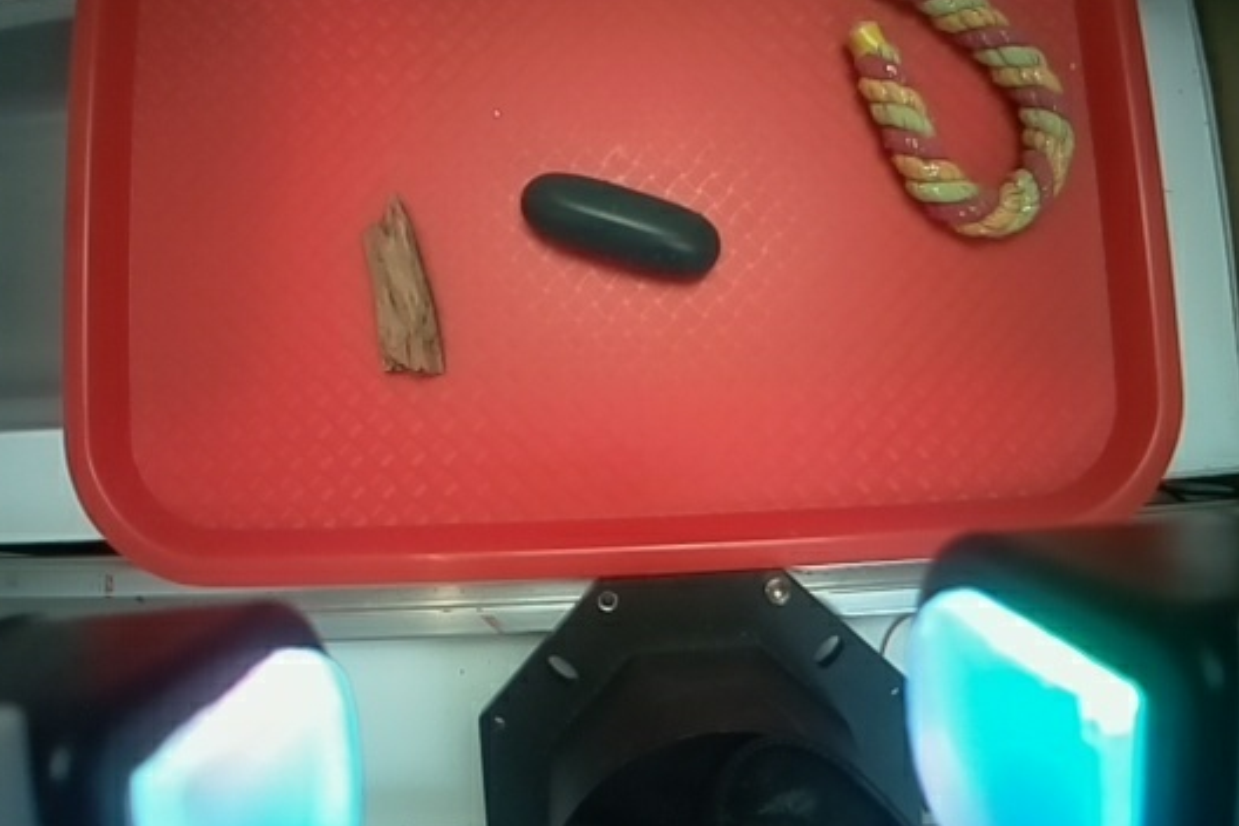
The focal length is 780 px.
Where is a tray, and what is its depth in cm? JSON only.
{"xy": [634, 508], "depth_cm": 27.7}
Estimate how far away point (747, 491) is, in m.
0.279
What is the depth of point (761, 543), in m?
0.264
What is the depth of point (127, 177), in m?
0.277
